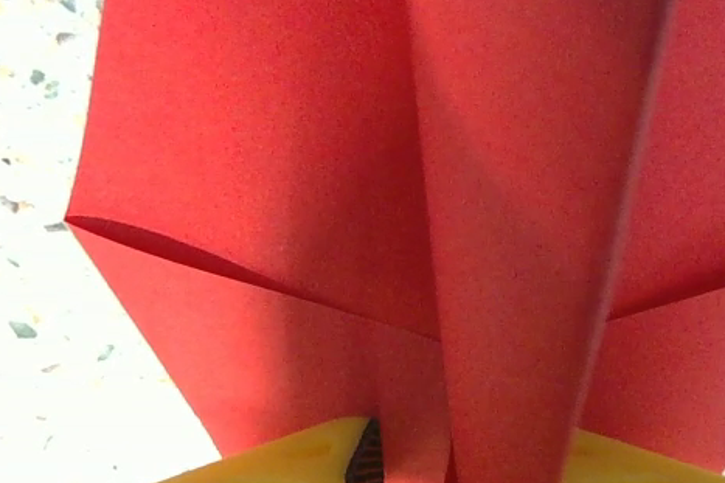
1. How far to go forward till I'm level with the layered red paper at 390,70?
1.2 centimetres
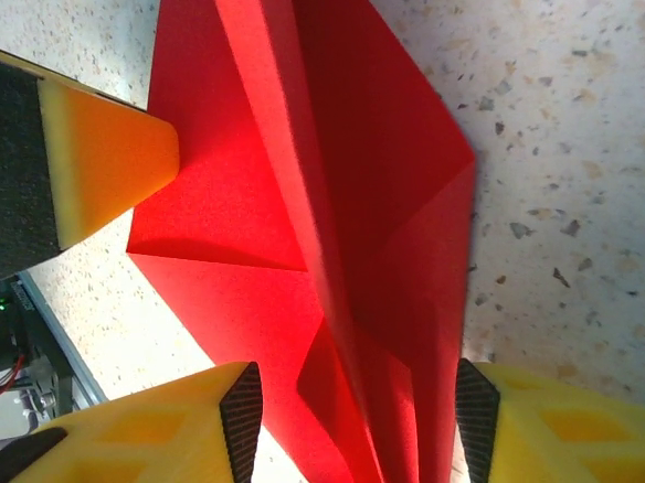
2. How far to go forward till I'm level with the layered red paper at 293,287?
2.7 centimetres
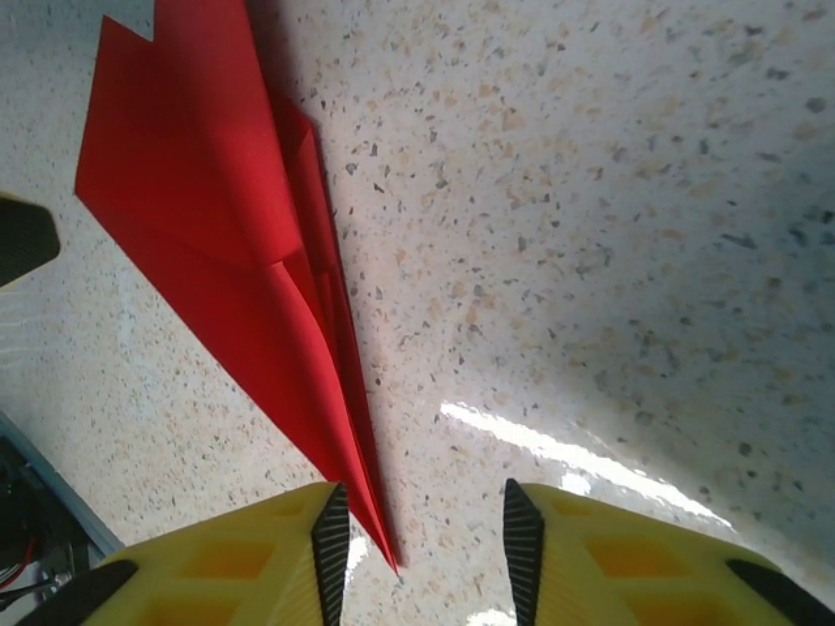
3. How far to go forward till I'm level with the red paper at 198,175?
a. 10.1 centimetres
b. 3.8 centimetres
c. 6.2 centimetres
a
